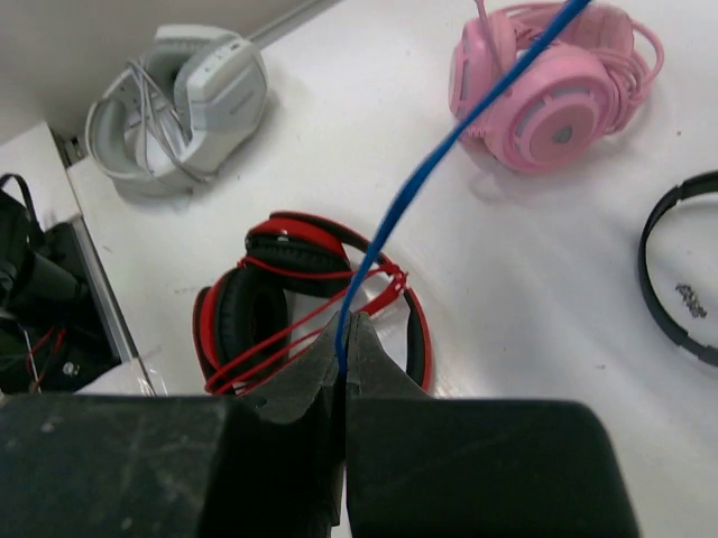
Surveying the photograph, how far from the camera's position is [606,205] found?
1.235ft

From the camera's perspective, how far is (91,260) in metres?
0.455

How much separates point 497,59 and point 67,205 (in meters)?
0.478

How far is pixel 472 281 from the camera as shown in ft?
1.203

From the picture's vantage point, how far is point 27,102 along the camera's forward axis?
55.3 cm

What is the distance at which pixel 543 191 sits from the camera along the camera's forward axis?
39.5cm

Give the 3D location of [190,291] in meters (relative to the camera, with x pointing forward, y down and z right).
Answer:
(0.415, 0.025, -0.169)

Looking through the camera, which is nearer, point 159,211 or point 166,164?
point 166,164

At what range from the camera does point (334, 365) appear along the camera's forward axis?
9.6cm

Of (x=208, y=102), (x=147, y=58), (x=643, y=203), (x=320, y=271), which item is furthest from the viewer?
(x=147, y=58)

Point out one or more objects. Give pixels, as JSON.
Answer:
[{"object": "cable", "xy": [471, 112]}]

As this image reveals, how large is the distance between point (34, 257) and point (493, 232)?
398mm

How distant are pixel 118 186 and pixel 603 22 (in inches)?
21.45

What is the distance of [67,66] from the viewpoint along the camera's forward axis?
1.801 feet

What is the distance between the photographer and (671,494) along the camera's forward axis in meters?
0.274

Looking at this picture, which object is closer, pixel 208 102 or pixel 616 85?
pixel 616 85

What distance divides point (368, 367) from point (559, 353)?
0.276 metres

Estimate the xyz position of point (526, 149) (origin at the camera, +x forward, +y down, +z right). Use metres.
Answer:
(0.354, -0.094, 0.127)
